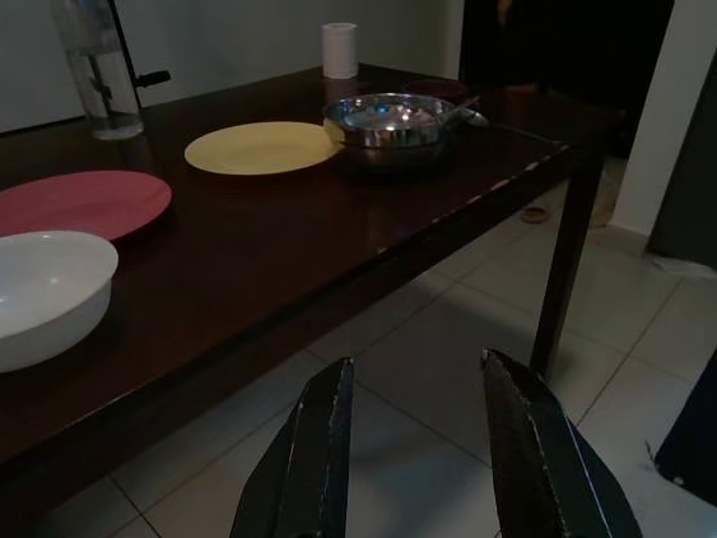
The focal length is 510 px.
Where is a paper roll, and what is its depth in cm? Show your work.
Location: (339, 37)
Edge pixels: (322, 50), (357, 50)
Size in the image = 357 - 322 = 35 px
Actual size ≈ 7.0 cm
Depth = focal length × actual size / size in the image = 510 × 7.0 / 35 = 102.0 cm
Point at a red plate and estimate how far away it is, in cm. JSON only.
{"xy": [105, 203], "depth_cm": 56.6}
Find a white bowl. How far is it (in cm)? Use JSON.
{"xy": [36, 290], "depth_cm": 39.4}
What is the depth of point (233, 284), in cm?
43.0
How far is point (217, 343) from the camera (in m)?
0.367
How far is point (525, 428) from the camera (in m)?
0.080
